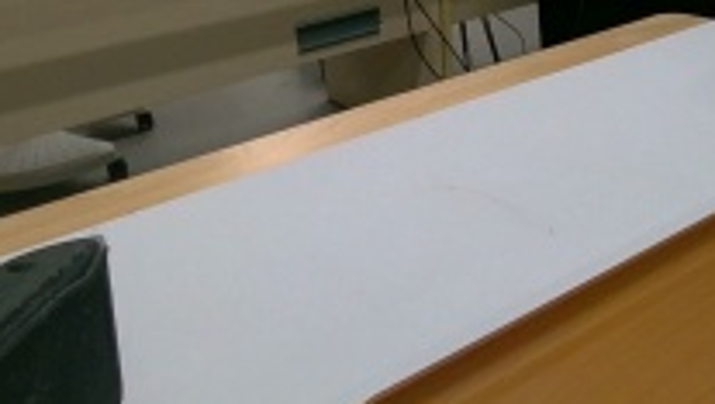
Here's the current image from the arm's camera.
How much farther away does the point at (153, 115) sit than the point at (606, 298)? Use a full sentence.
Along the depth axis, the point at (153, 115) lies beyond the point at (606, 298) by 77.9 inches.
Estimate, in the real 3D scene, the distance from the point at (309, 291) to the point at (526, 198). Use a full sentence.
Going straight from the point at (309, 291) to the point at (526, 198) covers 5.2 inches.
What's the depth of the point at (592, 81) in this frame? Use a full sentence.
The camera is separated from the point at (592, 81) by 21.4 inches.
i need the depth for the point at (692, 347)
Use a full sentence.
From the viewpoint of this photo, the point at (692, 347) is 10.8 inches away.
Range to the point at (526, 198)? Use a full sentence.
The point at (526, 198) lies at roughly 15.5 inches from the camera.
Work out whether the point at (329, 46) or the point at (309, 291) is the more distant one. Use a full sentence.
As for the point at (329, 46) and the point at (309, 291), the farther away is the point at (329, 46).
